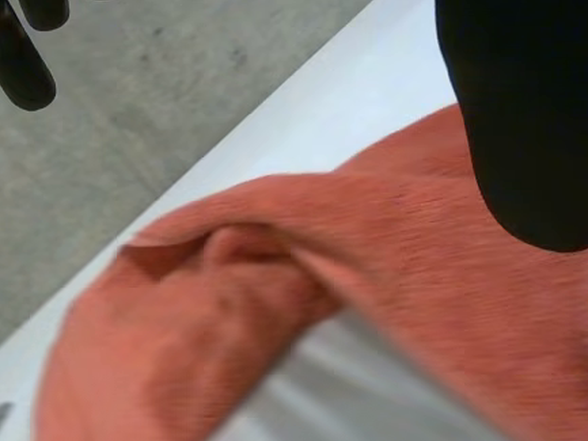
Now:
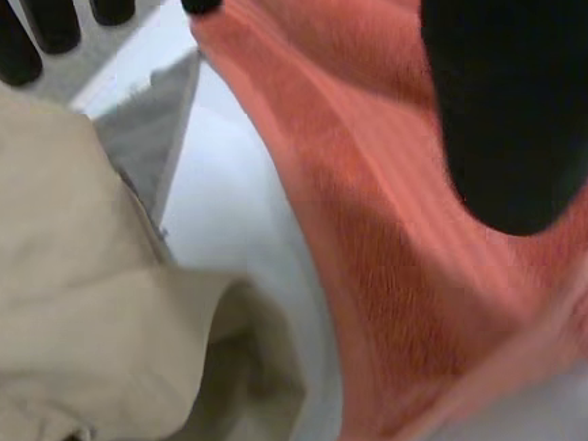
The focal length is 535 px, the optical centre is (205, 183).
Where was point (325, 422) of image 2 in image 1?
out of view
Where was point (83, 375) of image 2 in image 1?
out of view
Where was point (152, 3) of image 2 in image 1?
[17, 322]
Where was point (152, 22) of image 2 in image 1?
[11, 344]
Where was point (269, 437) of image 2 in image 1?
out of view
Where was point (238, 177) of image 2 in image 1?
out of view
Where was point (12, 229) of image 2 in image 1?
out of view
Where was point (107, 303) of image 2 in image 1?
out of view
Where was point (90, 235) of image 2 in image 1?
out of view
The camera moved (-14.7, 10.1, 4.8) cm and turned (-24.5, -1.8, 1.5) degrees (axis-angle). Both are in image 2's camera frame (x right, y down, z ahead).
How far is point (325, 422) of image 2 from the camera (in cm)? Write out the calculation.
Same point in image 1: out of view, so can't triangulate
Depth by eye ≈ 22.4 cm
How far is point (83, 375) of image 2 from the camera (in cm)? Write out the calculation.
Same point in image 1: out of view, so can't triangulate
Depth by eye ≈ 22.3 cm
